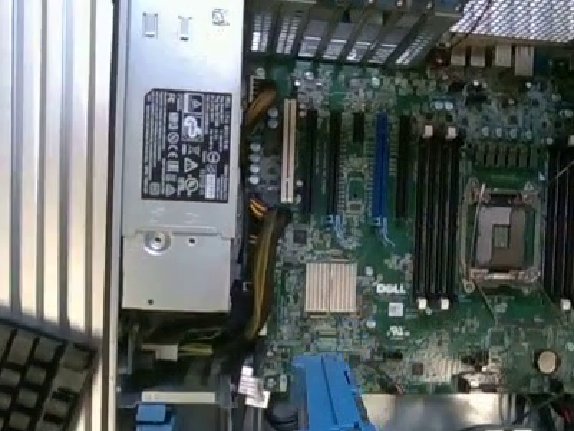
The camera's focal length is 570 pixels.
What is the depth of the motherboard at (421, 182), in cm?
50.8
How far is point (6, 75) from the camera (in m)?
0.472
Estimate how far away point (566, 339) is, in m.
0.526
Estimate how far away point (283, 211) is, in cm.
41.1
